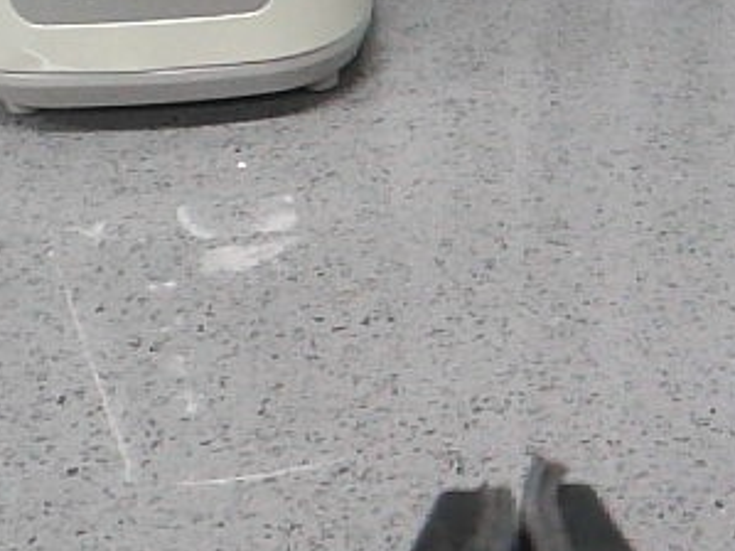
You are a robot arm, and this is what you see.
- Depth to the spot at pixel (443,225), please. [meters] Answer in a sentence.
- It's 0.387 meters away.
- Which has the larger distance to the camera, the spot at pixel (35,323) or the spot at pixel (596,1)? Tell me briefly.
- Looks like the spot at pixel (596,1).
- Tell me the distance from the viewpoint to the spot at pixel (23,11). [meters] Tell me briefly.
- 0.415 meters from the camera.
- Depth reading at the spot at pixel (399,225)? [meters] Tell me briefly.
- About 0.389 meters from the camera.
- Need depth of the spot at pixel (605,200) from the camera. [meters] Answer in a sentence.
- It's roughly 0.391 meters from the lens.
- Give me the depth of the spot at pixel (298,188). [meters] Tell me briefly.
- 0.411 meters or so.
